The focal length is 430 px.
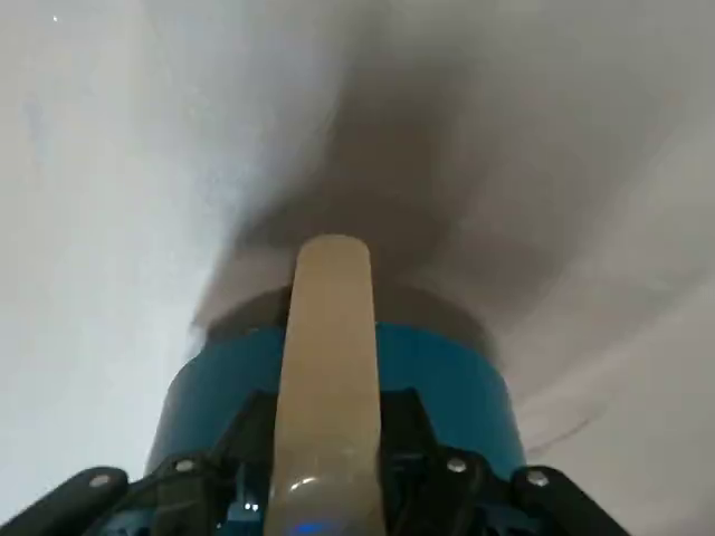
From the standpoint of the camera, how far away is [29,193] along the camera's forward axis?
20.0cm

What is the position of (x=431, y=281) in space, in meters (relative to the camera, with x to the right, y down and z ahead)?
(0.040, 0.005, 0.246)

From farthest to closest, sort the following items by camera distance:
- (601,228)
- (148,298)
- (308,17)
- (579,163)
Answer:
(148,298) > (601,228) > (579,163) > (308,17)

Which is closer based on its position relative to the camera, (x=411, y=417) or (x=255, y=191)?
(x=411, y=417)

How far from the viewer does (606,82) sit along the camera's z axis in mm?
173

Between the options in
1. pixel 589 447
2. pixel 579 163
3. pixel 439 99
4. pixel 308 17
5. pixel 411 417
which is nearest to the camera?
pixel 411 417

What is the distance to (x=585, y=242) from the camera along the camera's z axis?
8.99 inches

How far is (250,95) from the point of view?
0.568 feet

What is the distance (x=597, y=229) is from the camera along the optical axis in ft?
0.731

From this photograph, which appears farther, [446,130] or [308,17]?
[446,130]

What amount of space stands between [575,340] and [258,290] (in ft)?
0.678

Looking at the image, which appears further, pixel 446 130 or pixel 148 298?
pixel 148 298

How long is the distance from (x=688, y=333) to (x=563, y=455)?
0.578 feet

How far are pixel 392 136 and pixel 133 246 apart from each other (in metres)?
0.143

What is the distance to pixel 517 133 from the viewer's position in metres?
0.187

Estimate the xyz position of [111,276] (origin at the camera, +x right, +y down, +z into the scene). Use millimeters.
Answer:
(-137, 2, 236)

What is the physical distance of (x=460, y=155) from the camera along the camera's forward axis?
19.3 centimetres

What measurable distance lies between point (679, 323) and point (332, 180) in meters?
0.242

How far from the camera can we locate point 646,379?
0.315 m

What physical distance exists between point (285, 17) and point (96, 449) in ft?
1.249

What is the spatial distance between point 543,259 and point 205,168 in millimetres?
180

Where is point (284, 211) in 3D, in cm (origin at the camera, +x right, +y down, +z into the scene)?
(-3.7, -3.0, 21.1)

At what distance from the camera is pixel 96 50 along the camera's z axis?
161mm
